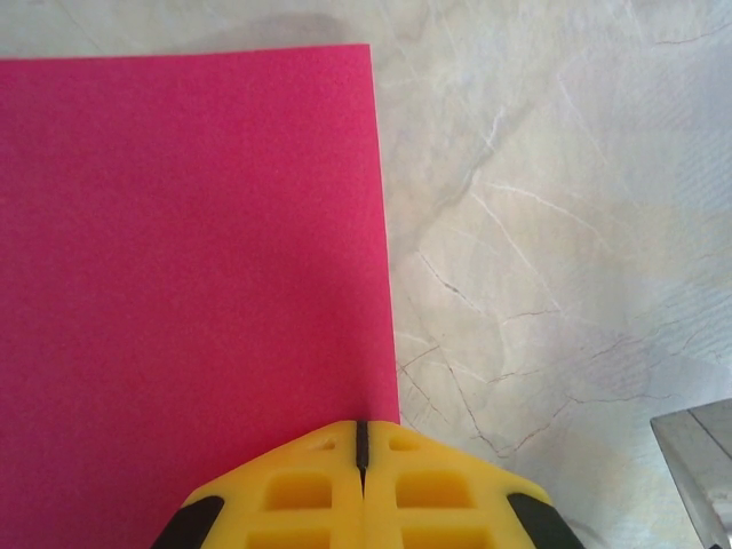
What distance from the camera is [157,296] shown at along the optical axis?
65 millimetres

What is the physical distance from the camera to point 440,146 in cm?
9.1

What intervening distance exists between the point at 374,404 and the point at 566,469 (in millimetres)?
103

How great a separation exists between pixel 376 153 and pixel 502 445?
9.4cm

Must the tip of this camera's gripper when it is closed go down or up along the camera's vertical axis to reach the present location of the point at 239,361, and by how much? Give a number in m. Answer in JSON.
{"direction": "up", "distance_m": 0.021}

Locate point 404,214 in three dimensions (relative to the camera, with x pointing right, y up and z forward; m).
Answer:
(0.009, 0.012, 0.089)

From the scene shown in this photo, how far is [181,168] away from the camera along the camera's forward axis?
0.203ft

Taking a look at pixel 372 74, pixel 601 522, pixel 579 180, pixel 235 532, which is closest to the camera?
pixel 235 532

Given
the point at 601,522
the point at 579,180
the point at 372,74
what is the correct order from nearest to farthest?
the point at 372,74
the point at 579,180
the point at 601,522

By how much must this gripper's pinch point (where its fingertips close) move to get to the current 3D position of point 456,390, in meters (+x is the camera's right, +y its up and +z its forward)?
(0.023, 0.007, 0.018)

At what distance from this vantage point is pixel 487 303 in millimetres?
110

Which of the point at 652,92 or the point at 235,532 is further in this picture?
the point at 652,92

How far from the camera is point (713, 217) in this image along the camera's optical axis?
0.185 metres

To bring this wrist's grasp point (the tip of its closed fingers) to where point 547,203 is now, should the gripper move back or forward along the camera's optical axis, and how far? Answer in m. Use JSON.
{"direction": "forward", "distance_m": 0.023}

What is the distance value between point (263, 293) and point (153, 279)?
0.055ft

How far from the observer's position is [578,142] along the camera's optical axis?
11.8 cm

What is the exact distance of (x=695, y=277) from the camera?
18.9 centimetres

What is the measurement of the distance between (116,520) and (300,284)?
0.047 meters

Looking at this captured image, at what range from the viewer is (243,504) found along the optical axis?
0.061 m

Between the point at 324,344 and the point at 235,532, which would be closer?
the point at 235,532

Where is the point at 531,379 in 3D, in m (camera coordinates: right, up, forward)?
(0.050, -0.030, 0.130)

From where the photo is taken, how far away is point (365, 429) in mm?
83

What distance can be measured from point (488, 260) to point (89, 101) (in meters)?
0.085

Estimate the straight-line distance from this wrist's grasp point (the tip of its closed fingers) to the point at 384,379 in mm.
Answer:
15

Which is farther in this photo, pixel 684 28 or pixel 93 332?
pixel 684 28

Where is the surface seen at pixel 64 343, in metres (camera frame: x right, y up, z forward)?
(-0.040, -0.009, 0.060)

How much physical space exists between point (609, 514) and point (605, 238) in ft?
0.422
